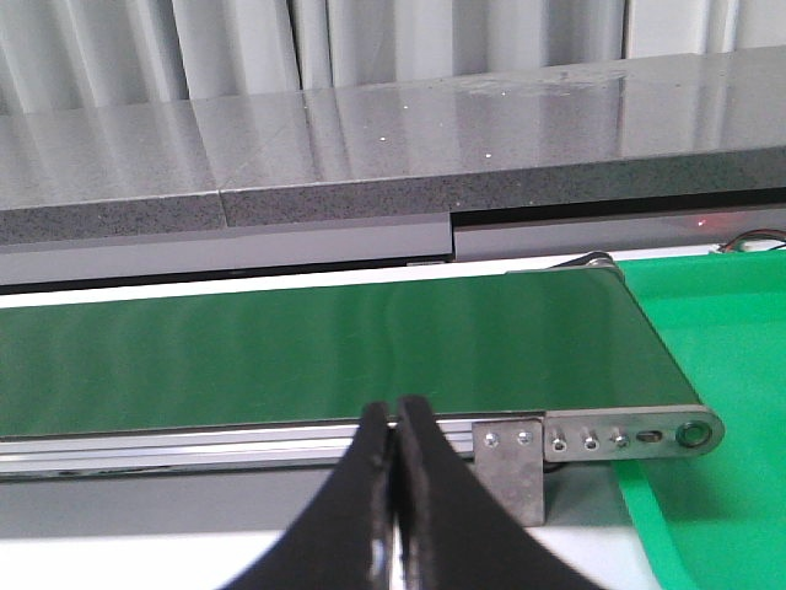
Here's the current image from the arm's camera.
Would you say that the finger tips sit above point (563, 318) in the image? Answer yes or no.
No.
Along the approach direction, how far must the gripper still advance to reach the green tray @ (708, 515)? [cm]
15.4cm ahead.
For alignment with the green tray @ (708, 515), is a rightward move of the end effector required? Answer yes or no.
yes
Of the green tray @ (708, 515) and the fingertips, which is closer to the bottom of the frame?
The green tray @ (708, 515) is nearer the bottom of the frame than the fingertips.
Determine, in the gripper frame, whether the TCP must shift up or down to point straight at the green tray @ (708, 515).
The gripper should go down.
